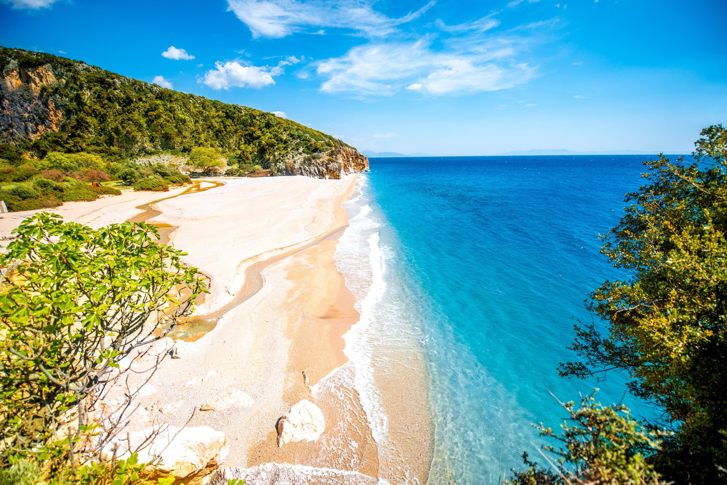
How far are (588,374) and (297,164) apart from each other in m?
64.6

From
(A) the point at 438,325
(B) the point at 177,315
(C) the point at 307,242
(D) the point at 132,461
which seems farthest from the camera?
(C) the point at 307,242

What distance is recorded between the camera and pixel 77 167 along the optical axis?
123 ft

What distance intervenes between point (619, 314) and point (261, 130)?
80.1m

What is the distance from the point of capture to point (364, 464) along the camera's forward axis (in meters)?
6.93

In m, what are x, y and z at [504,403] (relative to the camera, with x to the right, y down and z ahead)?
(4.79, 5.45, 9.03)

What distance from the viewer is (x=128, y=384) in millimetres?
8078

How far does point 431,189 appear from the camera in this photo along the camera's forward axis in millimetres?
56781

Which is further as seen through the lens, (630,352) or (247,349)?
(247,349)

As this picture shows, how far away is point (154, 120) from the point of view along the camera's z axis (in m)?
62.5

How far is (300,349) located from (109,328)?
6.81 meters

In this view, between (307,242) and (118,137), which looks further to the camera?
(118,137)

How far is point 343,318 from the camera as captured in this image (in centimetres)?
1277

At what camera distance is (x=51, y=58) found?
62062 millimetres

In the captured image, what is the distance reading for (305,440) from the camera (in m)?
7.31

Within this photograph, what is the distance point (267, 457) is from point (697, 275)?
9776 mm

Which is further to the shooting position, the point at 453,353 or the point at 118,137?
the point at 118,137

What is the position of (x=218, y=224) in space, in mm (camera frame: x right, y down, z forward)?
(-12613, -1542, 23109)

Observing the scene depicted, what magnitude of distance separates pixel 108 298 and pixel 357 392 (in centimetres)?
727

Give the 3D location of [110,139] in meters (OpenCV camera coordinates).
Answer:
(-56.64, -23.19, 59.62)

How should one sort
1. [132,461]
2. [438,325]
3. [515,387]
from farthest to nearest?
[438,325], [515,387], [132,461]

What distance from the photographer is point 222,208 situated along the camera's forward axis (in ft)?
93.1

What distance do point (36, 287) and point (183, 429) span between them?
15.6 feet
